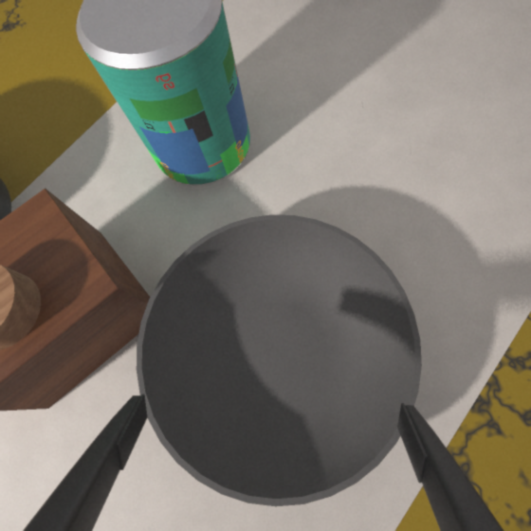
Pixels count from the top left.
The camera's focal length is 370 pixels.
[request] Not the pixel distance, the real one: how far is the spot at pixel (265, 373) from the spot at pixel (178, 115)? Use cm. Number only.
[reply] 15.4
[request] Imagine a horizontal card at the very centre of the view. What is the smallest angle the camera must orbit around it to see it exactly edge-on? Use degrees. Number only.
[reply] 70
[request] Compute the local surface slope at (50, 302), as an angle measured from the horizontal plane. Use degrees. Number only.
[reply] 0
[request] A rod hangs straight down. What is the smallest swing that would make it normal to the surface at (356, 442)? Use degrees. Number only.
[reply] 54
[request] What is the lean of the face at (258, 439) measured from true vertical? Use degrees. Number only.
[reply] 52
